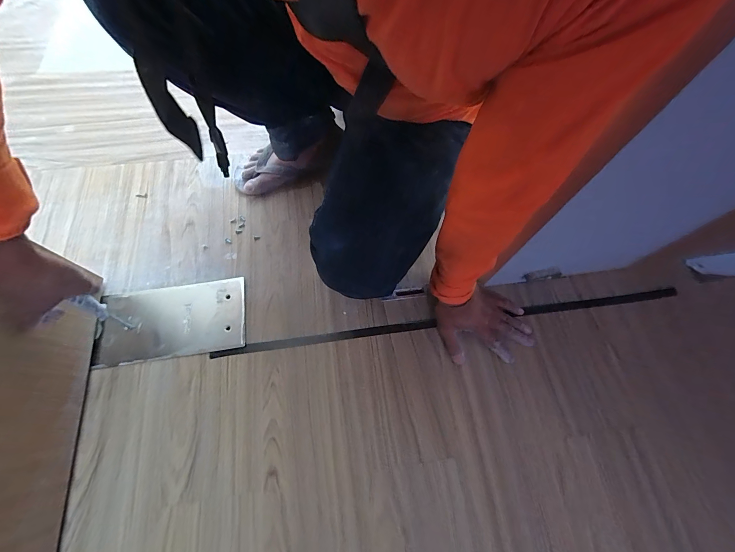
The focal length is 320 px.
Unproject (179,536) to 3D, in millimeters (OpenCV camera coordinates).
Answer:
(-260, 360, 437)

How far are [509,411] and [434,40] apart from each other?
20.40 inches

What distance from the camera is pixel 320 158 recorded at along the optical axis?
69.0 cm

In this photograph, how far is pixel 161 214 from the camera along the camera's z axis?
2.083 ft

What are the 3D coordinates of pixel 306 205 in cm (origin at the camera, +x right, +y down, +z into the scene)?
(-12.8, -14.8, 66.5)

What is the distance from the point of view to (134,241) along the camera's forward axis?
60.7cm

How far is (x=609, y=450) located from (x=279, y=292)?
60.0cm

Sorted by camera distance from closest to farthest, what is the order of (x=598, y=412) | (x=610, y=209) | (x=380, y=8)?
(x=380, y=8), (x=598, y=412), (x=610, y=209)

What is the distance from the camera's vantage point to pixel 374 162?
46.0 cm

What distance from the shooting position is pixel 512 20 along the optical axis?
190 millimetres

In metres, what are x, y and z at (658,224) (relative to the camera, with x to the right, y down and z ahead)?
(0.482, -0.085, 0.524)

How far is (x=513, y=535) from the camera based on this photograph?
45.7cm

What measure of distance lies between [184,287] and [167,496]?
32.2 centimetres

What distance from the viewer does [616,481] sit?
1.567ft

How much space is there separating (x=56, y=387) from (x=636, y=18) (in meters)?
0.698

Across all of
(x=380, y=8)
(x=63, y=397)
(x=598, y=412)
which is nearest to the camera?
(x=380, y=8)

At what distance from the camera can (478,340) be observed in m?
0.545

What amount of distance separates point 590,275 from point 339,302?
1.644ft

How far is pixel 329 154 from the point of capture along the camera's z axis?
2.265ft

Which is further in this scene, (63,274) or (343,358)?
(343,358)

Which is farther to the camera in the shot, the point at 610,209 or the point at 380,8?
the point at 610,209

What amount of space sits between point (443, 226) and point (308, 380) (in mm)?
329

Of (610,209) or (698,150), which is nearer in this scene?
(698,150)
